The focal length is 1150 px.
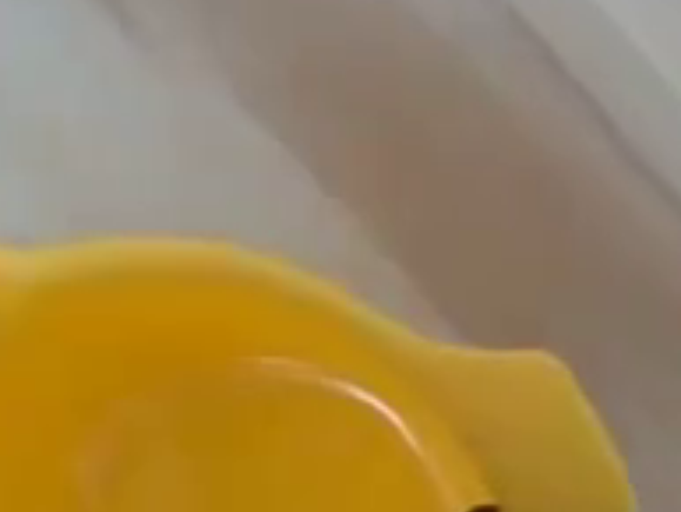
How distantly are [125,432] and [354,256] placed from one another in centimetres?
4.3

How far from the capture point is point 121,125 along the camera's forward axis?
0.515 feet

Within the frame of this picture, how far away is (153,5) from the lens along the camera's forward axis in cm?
15.5

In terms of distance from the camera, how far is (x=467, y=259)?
0.512 ft

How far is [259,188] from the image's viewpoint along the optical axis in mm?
157

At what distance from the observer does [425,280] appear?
0.16m

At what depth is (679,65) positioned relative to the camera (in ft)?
0.50

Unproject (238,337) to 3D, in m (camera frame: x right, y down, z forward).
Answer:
(-0.011, 0.009, 0.127)

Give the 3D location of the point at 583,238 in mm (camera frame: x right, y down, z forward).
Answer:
(33, -2, 155)

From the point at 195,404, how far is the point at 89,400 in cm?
1.2

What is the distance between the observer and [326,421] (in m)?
0.13

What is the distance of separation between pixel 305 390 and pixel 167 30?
0.06 metres

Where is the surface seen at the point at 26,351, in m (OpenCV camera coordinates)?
(-0.033, 0.010, 0.124)

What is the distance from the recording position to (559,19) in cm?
15.3

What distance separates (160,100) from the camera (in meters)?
0.16
